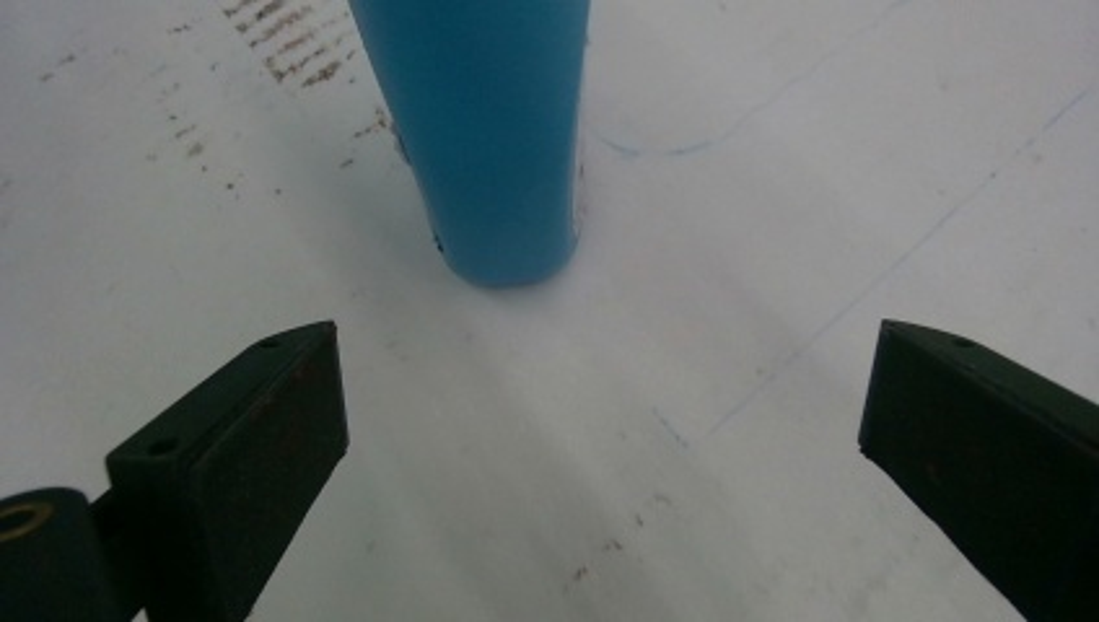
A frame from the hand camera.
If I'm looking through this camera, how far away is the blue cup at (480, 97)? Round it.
11 cm
